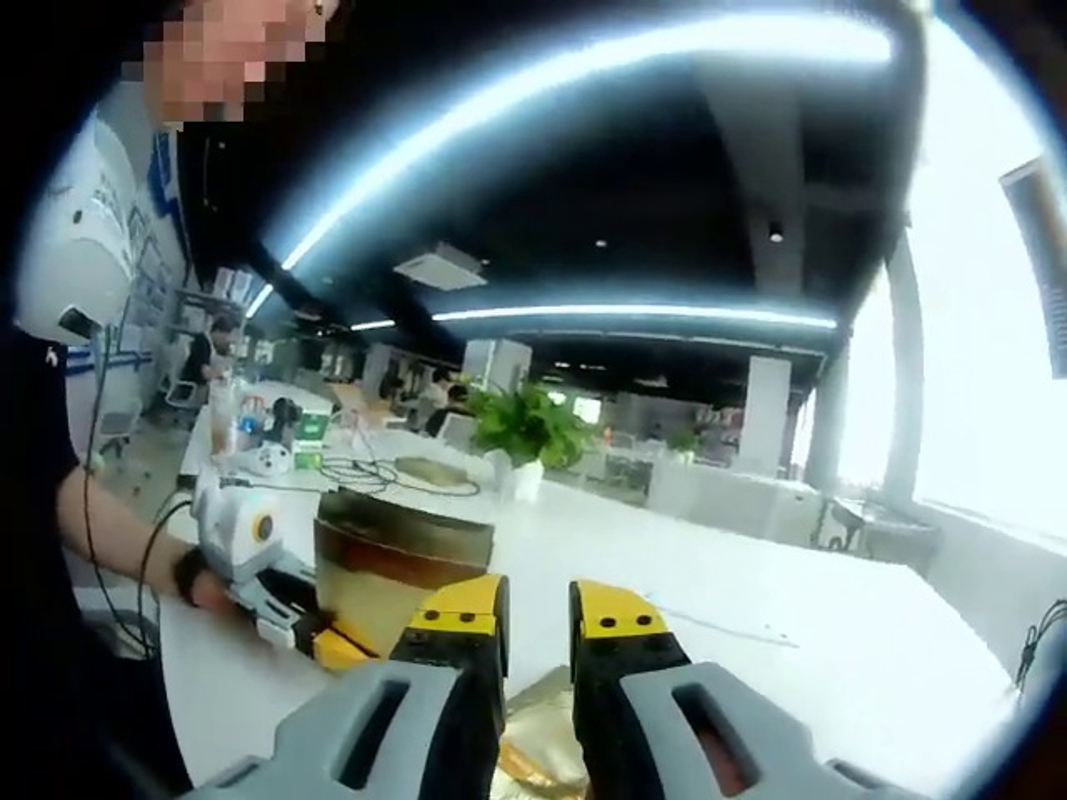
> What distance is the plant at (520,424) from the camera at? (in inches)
That's 35.5 in.
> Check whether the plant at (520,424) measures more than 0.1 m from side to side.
Yes.
